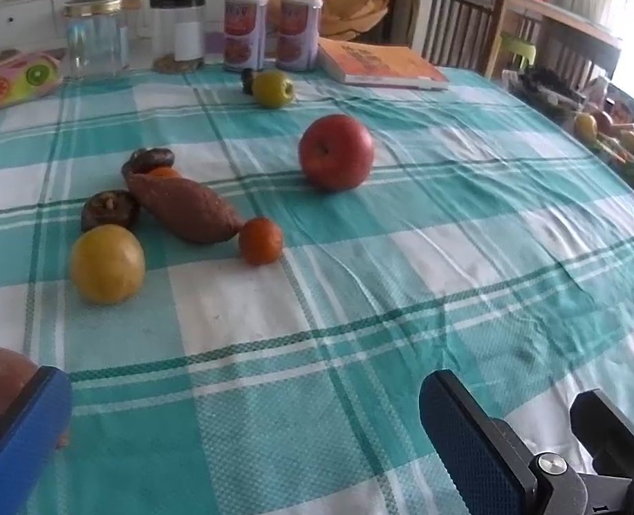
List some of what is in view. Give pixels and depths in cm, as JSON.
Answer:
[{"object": "red apple", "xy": [336, 153], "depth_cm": 34.4}, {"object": "fruit-print pack", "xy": [16, 87], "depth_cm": 43.0}, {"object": "book", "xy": [379, 63], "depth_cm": 64.6}, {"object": "brown sweet potato", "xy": [184, 209], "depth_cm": 28.5}, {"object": "green apple", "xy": [272, 89], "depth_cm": 47.9}, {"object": "yellow round fruit", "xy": [106, 265], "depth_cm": 22.6}]

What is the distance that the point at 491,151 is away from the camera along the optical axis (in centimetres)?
51.9

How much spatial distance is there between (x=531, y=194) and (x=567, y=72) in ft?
10.106

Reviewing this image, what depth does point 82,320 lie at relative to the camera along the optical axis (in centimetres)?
23.5

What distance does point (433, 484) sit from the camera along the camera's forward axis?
197 millimetres

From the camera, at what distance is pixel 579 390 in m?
0.257

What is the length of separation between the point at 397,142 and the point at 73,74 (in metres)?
0.453

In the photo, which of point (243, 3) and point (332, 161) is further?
point (243, 3)

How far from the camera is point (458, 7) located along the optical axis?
2000 mm

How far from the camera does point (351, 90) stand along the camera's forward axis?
0.591 m

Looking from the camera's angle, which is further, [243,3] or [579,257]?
[243,3]

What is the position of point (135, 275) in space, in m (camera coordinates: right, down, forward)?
(-0.108, 0.011, 0.240)

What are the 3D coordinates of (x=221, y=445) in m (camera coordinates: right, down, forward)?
(-0.045, 0.095, 0.197)

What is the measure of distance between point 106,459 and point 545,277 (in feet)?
1.180

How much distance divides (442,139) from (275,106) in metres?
0.212

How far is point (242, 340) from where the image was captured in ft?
0.809

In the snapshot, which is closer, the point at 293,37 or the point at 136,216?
the point at 136,216

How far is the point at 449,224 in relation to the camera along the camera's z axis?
0.377 m
